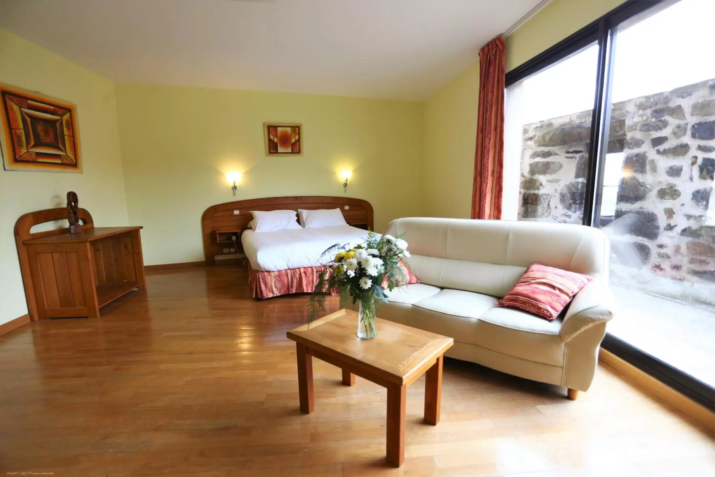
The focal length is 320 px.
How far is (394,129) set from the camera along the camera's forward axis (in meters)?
5.36

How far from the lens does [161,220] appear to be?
15.3ft

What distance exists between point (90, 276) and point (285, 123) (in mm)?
3214

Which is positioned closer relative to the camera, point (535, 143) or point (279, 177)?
point (535, 143)

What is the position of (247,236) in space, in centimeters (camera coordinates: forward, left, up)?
(415, 145, 3)

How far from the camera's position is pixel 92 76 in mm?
3953

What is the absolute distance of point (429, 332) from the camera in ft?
5.42

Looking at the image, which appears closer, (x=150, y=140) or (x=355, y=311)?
(x=355, y=311)

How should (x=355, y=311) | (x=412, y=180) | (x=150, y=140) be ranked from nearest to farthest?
(x=355, y=311)
(x=150, y=140)
(x=412, y=180)

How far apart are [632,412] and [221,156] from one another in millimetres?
5156

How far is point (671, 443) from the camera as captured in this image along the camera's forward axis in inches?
57.2

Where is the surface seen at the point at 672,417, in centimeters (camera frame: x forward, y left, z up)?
(162, -162, -92)

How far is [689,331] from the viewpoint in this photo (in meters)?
1.80

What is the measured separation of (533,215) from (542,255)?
3.33ft

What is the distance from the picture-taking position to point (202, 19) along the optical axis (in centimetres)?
274

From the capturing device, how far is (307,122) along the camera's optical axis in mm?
4988

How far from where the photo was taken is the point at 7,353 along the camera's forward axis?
2.38 metres

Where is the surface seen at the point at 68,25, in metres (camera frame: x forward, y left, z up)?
(2.80, 2.57, 1.89)

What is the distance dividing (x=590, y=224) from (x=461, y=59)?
2427 millimetres

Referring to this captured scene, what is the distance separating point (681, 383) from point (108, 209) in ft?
18.8

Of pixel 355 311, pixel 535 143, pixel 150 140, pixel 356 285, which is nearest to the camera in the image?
pixel 356 285

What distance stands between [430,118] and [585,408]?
442 cm

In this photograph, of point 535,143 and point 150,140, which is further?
point 150,140
